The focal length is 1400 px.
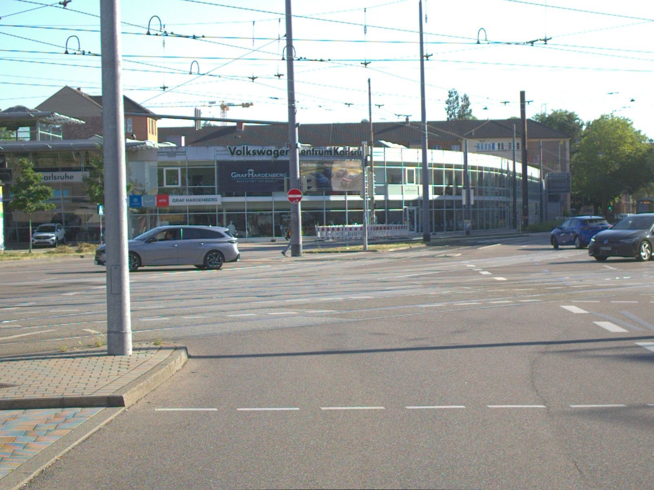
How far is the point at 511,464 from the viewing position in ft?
29.6

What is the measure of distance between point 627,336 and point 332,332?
13.0 feet

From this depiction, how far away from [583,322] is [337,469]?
12.3 metres

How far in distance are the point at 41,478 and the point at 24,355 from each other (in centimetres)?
819

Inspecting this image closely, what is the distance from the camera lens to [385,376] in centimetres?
1427

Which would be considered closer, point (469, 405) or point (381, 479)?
point (381, 479)

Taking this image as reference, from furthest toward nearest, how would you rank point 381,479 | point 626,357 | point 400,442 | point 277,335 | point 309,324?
point 309,324, point 277,335, point 626,357, point 400,442, point 381,479

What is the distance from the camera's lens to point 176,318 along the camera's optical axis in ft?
72.4

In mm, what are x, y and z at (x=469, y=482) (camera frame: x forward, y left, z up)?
(8504, -863, -1432)

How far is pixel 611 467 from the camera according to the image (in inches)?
356

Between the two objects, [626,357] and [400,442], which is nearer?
[400,442]

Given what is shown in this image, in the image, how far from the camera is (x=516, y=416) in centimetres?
1138

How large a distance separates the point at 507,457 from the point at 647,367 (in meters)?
6.27

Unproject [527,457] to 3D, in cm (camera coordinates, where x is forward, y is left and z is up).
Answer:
(930, -133, -141)

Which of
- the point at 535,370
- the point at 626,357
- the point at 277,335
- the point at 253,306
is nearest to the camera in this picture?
the point at 535,370

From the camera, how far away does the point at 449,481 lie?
27.8 feet

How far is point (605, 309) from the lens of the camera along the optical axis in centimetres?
2290

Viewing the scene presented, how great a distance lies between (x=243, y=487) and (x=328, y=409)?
352 cm

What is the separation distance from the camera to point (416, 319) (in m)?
20.9

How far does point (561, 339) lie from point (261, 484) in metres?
10.5

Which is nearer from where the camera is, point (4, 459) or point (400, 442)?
point (4, 459)

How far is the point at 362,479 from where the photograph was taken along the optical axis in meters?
8.58

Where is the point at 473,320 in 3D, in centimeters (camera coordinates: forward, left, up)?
(2096, -219, -113)
